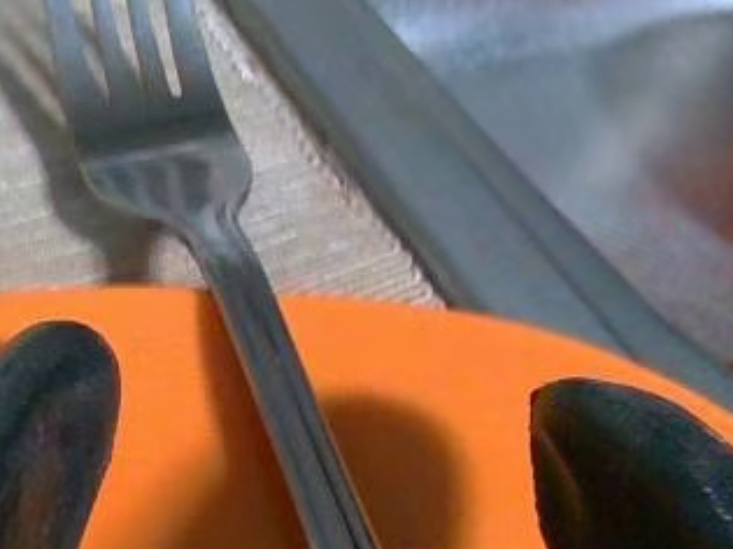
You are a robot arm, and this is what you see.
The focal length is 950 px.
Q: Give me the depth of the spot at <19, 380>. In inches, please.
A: 3.3 inches
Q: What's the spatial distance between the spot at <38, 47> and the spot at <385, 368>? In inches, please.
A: 3.8 inches
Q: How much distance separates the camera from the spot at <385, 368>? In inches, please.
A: 5.0 inches
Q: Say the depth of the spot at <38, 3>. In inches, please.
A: 7.2 inches
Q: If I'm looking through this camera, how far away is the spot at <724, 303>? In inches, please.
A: 16.4 inches
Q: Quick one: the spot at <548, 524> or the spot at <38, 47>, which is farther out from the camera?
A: the spot at <38, 47>
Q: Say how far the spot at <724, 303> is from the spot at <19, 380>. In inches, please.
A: 14.9 inches
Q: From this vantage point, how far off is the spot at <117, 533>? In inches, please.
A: 4.1 inches
